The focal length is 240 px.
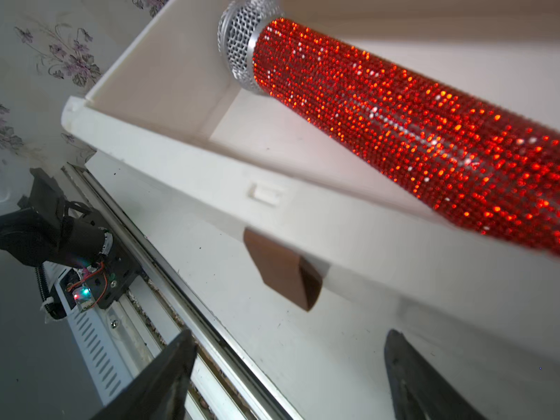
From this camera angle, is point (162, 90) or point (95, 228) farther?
point (95, 228)

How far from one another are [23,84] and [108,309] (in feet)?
1.531

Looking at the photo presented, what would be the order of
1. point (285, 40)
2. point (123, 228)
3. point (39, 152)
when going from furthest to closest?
1. point (39, 152)
2. point (123, 228)
3. point (285, 40)

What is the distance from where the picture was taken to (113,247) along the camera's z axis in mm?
379

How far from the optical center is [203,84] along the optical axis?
6.36 inches

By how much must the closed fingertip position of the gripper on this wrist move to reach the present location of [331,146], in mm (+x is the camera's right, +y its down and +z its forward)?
(28, -85, 43)

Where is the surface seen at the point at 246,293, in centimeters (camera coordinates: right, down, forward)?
(-4.0, 9.4, 28.7)

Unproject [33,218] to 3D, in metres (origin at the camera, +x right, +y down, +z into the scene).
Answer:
(-0.281, 0.010, 0.277)

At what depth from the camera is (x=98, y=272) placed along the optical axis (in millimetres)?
356

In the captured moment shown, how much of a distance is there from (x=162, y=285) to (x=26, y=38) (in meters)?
0.523

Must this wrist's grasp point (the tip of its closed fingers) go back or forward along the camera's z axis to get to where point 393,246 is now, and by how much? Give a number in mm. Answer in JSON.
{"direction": "back", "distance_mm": 39}

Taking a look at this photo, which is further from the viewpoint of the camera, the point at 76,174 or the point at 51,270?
the point at 76,174

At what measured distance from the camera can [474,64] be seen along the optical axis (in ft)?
0.415

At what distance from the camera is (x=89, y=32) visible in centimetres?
50.9

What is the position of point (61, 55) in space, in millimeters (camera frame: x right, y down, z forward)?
(-449, -295, 495)

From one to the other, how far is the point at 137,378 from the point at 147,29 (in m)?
0.152

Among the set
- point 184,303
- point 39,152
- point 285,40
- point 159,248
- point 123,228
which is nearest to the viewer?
point 285,40

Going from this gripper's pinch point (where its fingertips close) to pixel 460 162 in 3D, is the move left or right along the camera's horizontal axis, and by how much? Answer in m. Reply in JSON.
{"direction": "right", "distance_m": 0.061}

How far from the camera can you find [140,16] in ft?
1.831

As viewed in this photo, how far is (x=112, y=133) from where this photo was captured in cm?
10.1

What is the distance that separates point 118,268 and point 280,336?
10.37 inches

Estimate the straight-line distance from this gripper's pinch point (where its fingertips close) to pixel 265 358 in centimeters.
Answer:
18.3

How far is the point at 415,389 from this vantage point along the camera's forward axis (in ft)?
0.233

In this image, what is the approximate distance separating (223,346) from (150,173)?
24.3cm

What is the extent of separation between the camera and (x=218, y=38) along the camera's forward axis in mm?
153

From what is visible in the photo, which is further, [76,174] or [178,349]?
[76,174]

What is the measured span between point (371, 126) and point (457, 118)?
1.20 inches
